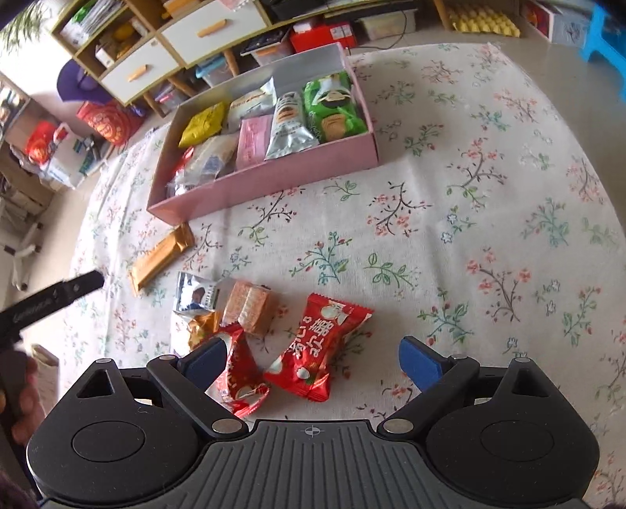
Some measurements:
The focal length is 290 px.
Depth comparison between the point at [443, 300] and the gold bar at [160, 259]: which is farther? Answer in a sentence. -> Of the point at [443, 300] and the gold bar at [160, 259], the one sitting further away is the gold bar at [160, 259].
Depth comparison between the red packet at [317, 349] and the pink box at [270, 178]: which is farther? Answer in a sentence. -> Of the red packet at [317, 349] and the pink box at [270, 178], the one sitting further away is the pink box.
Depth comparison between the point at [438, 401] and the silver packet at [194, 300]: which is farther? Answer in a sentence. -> Of the point at [438, 401] and the silver packet at [194, 300], the one sitting further away is the silver packet at [194, 300].
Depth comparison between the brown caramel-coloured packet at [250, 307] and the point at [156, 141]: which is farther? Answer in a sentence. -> Of the brown caramel-coloured packet at [250, 307] and the point at [156, 141], the one sitting further away is the point at [156, 141].
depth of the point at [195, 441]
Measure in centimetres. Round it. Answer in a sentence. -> Relative to the camera, the point at [195, 441] sits at a depth of 5 centimetres.
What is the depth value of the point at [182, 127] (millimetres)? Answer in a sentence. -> In this image, the depth of the point at [182, 127] is roughly 332 millimetres.
